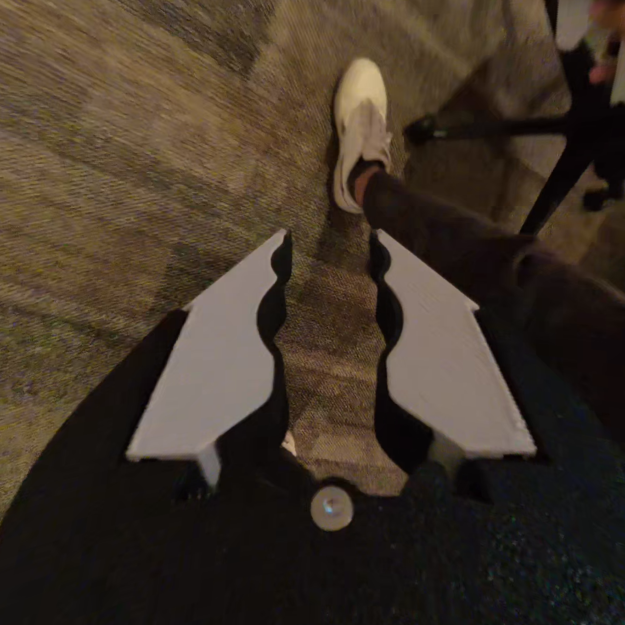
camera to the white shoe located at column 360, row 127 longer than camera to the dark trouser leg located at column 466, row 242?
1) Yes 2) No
1) Yes
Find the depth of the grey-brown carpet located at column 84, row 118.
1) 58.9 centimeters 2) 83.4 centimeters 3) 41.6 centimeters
1) 58.9 centimeters
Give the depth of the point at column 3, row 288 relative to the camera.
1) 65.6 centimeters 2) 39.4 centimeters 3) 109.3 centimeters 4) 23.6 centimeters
1) 65.6 centimeters
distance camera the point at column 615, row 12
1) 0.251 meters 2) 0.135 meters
1) 0.251 meters
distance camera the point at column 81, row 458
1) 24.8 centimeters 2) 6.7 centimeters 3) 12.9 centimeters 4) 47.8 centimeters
2) 6.7 centimeters
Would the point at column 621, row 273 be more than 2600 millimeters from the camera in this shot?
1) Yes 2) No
2) No
